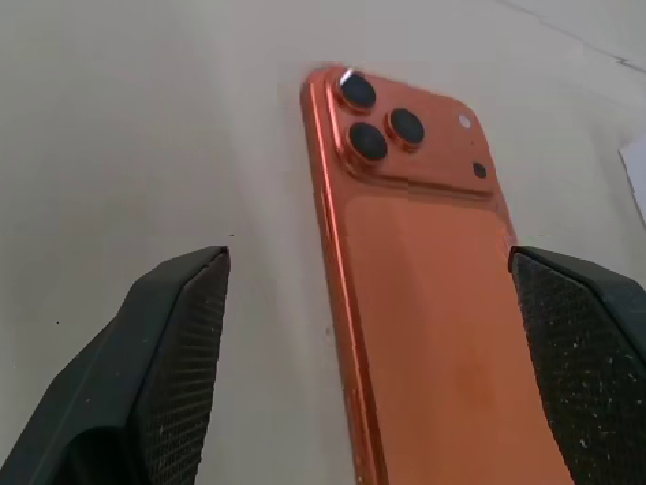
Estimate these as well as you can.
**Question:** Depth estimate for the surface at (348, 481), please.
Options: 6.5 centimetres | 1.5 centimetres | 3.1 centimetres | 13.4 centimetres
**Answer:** 13.4 centimetres

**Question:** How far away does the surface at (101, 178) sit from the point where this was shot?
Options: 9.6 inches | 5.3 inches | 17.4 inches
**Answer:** 5.3 inches

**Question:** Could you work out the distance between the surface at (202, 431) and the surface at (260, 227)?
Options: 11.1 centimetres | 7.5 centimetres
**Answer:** 7.5 centimetres

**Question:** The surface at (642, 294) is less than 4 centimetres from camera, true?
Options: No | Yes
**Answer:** No

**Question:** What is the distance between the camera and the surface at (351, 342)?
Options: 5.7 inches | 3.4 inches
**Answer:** 5.7 inches

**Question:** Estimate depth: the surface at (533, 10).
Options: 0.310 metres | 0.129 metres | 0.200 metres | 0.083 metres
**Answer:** 0.310 metres

